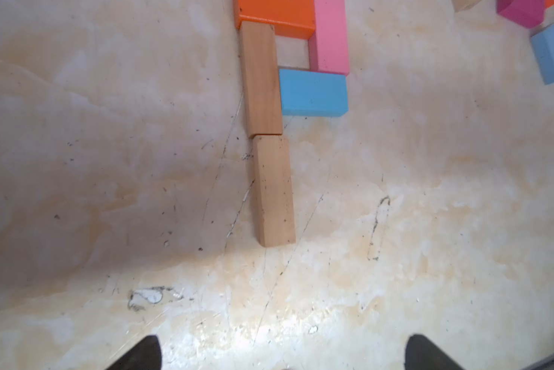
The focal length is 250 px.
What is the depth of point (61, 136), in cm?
15.3
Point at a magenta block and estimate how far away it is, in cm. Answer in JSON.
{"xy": [329, 39], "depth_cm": 20.1}
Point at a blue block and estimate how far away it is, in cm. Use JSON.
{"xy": [314, 94], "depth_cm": 19.6}
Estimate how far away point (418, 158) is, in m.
0.248
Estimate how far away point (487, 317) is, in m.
0.276
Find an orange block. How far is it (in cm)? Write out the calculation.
Position in the image: (279, 5)
Edges: (234, 2), (314, 14)
Size in the image = sqrt((314 - 234)**2 + (14 - 2)**2) = 81 px
Real size ~ 6.2 cm
Distance from the camera = focal length * real size / size in the image = 250 * 6.2 / 81 = 19.1 cm
